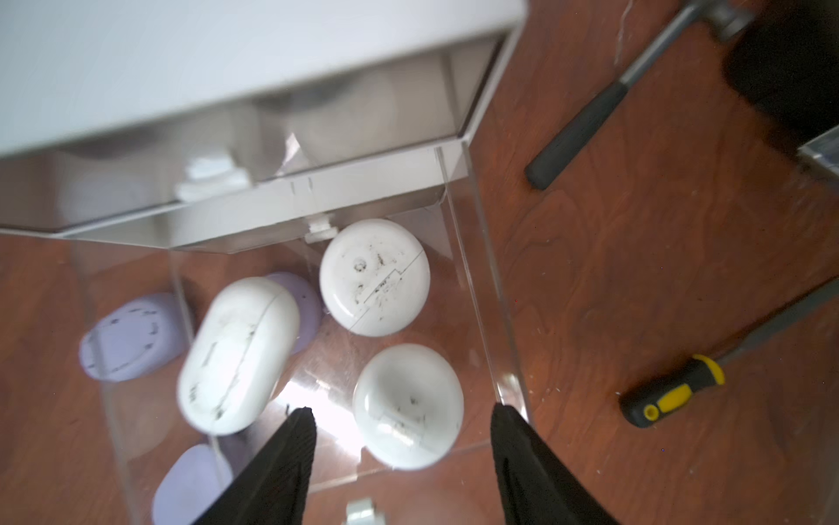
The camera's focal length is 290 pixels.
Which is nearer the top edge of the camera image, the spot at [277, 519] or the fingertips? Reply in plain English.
The fingertips are closer to the top edge than the spot at [277, 519].
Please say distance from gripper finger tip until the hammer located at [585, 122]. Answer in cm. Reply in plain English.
The hammer located at [585, 122] is 19.5 cm away.
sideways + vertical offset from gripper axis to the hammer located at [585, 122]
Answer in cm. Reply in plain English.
In the tool frame, pointing the fingers straight at the hammer located at [585, 122] calls for a shift of 11.2 cm to the right and 7.6 cm up.
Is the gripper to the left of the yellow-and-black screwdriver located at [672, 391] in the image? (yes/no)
yes
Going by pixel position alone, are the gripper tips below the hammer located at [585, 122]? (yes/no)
Yes.
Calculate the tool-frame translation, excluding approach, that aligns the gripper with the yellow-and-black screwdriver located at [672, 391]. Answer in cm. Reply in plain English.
The gripper should go 15.8 cm to the right and 5.7 cm down.
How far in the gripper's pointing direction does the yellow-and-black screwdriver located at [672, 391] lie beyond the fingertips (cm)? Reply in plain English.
I'd say 6.3 cm.
